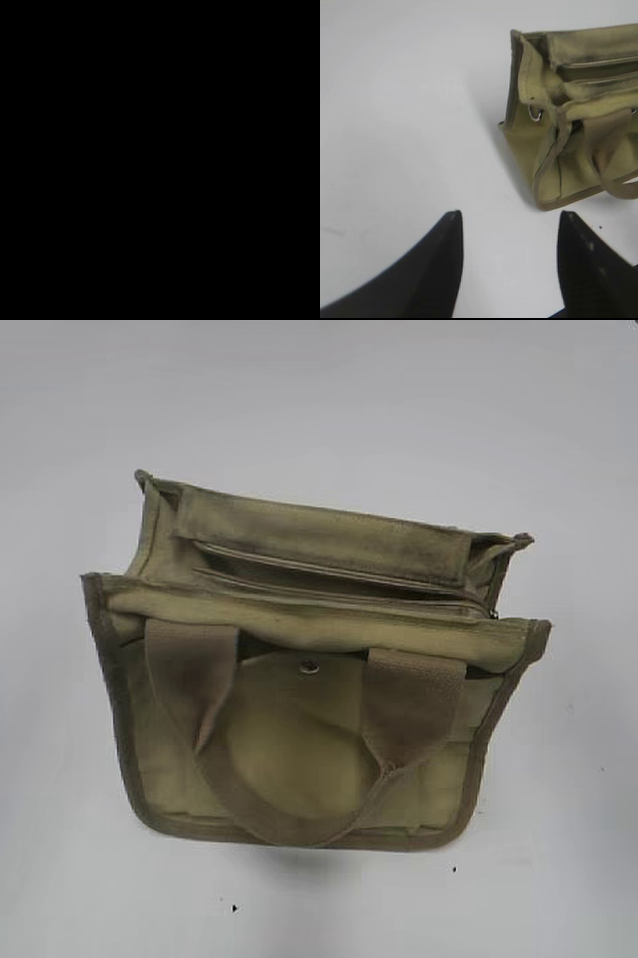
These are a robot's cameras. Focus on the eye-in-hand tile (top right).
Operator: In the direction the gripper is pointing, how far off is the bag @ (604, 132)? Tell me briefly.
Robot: About 8 inches.
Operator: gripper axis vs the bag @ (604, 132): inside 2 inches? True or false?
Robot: False.
